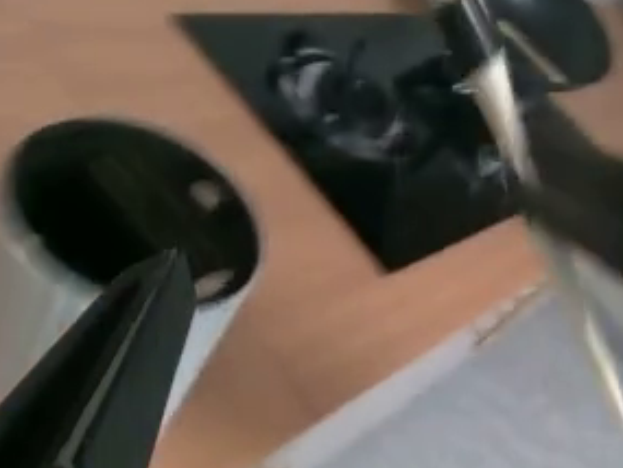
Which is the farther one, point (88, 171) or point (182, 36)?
point (182, 36)

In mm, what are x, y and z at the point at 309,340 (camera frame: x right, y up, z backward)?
(0, -99, -661)

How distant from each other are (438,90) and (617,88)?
0.66 m

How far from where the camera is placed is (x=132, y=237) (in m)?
0.40

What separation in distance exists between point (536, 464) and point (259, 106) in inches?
54.15

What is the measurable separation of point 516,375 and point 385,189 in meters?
1.28

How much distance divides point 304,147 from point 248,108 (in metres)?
0.08

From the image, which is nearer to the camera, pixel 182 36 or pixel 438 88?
pixel 182 36

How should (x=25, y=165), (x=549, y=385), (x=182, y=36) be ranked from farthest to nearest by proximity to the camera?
(x=549, y=385) → (x=182, y=36) → (x=25, y=165)

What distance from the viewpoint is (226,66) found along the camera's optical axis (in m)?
0.89

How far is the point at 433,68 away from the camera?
1131 mm

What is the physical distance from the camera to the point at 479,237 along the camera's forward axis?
916 mm

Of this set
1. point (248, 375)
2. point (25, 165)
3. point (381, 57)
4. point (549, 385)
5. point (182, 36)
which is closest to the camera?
point (25, 165)

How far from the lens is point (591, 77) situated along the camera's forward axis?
114.3cm

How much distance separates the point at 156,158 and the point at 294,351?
0.866ft

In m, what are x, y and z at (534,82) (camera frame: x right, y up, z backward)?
(0.341, 0.231, -1.071)

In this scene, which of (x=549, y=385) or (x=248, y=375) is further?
(x=549, y=385)

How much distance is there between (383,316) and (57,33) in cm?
44.0

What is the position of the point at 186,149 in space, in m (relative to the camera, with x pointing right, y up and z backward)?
(-0.073, 0.050, -0.453)

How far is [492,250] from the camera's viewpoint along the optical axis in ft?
2.99

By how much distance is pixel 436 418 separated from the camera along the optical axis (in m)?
1.72

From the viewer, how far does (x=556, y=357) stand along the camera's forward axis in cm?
210.7

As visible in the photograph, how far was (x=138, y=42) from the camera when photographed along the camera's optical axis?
84.1 cm
